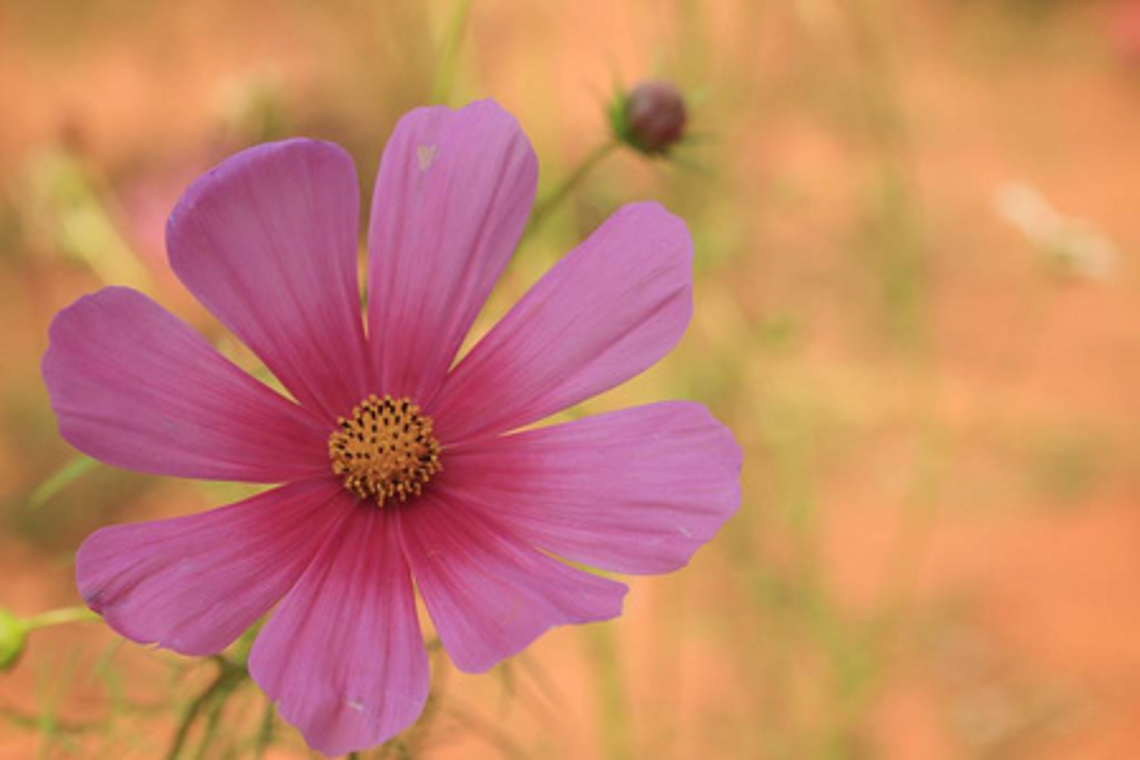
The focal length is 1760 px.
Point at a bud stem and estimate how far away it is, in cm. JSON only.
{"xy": [571, 183], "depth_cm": 20.1}
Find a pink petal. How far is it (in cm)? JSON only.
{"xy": [442, 236], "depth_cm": 19.1}
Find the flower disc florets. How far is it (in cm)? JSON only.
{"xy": [386, 449], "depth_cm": 19.2}
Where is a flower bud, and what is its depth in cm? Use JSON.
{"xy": [649, 117], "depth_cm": 20.6}
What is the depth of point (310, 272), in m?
0.187
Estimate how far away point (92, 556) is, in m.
0.166
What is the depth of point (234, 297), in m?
0.185
